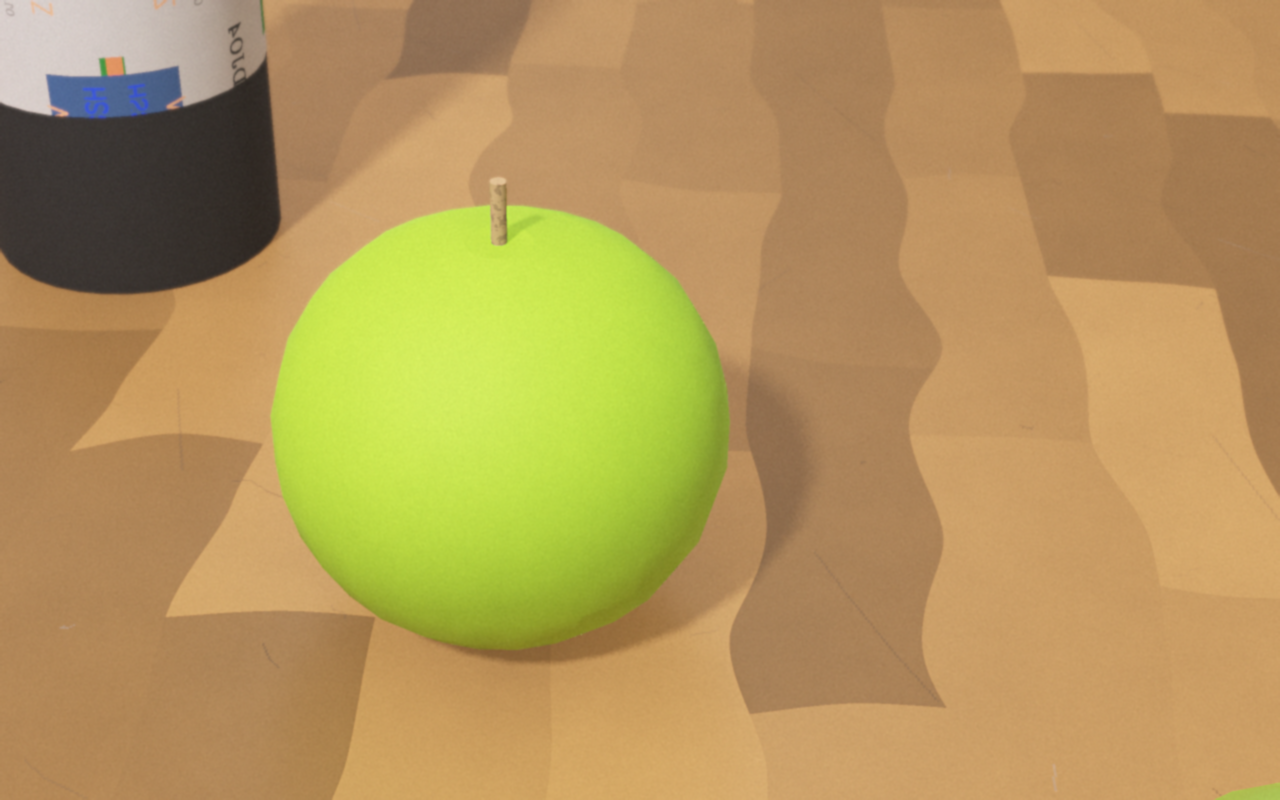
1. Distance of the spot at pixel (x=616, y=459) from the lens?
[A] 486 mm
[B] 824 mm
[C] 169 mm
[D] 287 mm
D
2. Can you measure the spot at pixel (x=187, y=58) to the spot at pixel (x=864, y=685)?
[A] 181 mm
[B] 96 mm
A
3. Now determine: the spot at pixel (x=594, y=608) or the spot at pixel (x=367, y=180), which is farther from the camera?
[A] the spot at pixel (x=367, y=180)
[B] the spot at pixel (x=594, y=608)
A
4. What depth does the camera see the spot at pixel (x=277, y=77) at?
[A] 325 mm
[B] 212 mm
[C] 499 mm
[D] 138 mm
C
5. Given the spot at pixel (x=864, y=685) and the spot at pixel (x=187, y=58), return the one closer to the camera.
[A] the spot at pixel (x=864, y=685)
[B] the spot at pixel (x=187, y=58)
A
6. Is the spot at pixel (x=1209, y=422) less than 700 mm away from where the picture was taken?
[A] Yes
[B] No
A
